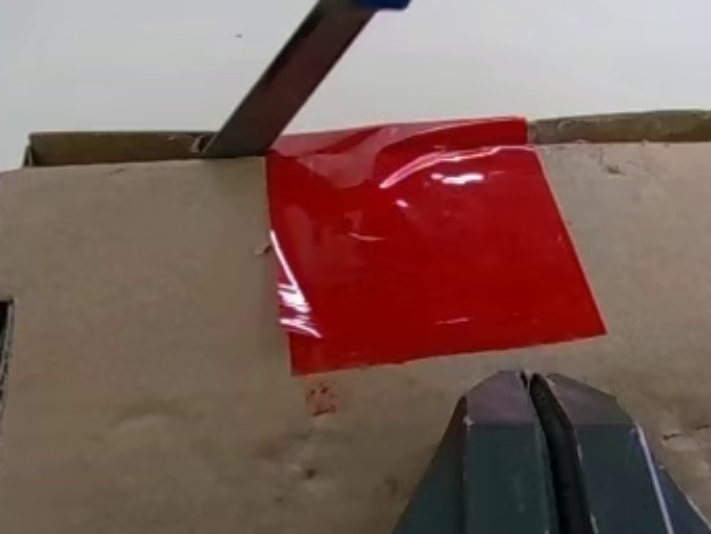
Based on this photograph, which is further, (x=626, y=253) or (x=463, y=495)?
(x=626, y=253)

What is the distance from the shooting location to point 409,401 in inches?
4.07

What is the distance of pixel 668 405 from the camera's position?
10.2 cm

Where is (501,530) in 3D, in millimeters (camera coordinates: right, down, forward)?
(11, 20, 61)

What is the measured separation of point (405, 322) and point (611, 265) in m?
0.033

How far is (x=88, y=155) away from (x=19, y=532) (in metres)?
0.068

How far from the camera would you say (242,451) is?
9.9 cm

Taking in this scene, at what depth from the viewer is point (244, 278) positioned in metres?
0.118

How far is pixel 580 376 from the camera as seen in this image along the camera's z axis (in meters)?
0.105

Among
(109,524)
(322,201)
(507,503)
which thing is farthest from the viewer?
(322,201)

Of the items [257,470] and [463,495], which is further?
[257,470]

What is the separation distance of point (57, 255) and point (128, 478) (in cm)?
3.9

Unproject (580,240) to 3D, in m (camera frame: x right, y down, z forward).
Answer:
(0.034, -0.004, 0.123)

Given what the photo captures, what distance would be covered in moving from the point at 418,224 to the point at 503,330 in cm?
2.4

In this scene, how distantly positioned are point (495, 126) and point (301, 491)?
0.076 meters

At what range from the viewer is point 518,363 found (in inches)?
4.20

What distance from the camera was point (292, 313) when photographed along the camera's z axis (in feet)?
0.372

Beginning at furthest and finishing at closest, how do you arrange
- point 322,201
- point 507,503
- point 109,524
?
point 322,201
point 109,524
point 507,503

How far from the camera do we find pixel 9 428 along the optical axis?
102 millimetres

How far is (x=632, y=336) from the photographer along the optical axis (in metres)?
0.109

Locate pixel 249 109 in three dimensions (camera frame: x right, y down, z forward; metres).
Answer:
(-0.016, -0.024, 0.134)

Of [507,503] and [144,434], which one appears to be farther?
[144,434]

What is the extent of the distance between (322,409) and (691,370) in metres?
0.049
